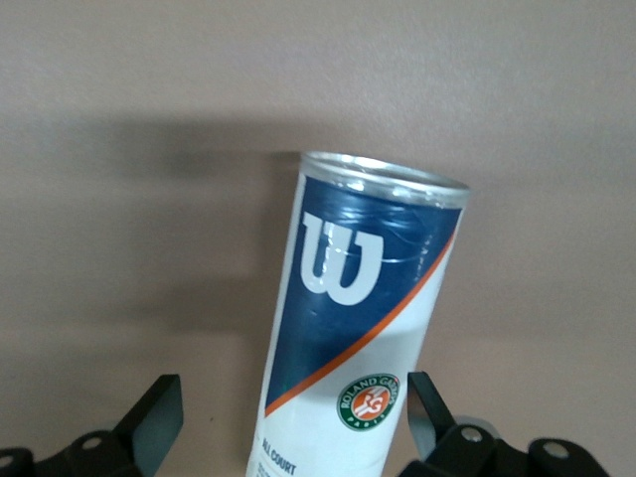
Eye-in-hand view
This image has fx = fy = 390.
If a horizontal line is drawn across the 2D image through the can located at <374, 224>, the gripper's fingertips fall below it.
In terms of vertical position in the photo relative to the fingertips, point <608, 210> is further up.
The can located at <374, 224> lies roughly 8 cm from the fingertips.
